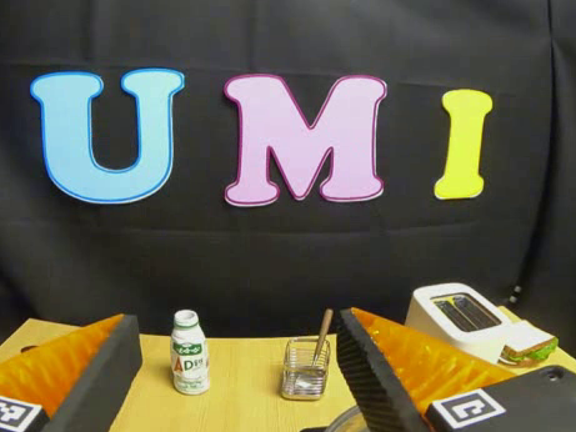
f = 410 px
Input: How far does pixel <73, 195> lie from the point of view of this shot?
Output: roughly 76.9 centimeters
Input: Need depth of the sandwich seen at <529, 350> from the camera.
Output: roughly 66.7 centimeters
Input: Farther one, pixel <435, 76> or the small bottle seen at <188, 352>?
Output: pixel <435, 76>
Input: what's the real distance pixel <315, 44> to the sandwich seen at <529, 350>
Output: roughly 86.5 centimeters
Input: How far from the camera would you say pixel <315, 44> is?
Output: roughly 78.1 centimeters
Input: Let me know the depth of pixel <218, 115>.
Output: roughly 78.8 centimeters
